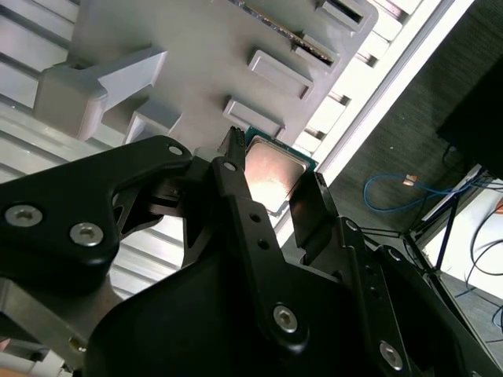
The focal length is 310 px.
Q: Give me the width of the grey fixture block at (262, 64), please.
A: 0.7 inches
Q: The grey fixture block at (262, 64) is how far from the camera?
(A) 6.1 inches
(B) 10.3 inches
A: B
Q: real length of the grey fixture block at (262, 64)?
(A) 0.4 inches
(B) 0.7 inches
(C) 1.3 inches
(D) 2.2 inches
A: D
